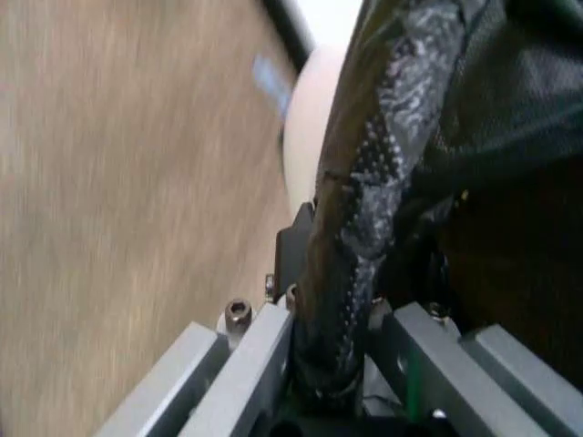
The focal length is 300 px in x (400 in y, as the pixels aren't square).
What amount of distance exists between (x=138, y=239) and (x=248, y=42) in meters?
0.262

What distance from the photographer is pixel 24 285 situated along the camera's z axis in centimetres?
26.5

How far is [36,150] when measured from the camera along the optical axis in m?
0.271

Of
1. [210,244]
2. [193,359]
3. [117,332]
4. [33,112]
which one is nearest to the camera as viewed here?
[193,359]

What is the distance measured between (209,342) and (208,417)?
0.067 feet

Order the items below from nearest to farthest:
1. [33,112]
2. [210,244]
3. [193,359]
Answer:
[193,359] → [33,112] → [210,244]

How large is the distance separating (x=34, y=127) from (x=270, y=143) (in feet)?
0.947

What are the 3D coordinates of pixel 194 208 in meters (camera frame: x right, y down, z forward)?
(-0.123, -0.011, 0.382)

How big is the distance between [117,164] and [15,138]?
8.2cm

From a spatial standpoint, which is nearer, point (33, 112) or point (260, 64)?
point (33, 112)

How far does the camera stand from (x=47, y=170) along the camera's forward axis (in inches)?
10.87

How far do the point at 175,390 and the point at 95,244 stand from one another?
294 millimetres

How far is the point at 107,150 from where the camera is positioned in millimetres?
311

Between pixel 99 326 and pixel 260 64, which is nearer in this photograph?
pixel 99 326

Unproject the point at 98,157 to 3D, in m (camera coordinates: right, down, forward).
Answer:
(-0.199, -0.048, 0.306)

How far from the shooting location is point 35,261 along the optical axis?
27.0cm

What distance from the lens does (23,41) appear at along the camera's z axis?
26.4 centimetres

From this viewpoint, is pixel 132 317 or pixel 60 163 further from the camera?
pixel 132 317

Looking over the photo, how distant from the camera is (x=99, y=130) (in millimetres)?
306

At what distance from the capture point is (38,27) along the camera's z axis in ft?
0.888

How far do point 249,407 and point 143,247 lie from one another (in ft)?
1.039

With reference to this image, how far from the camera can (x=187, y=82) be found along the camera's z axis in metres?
0.373

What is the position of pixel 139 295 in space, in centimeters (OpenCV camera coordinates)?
(-17.1, 6.5, 33.5)
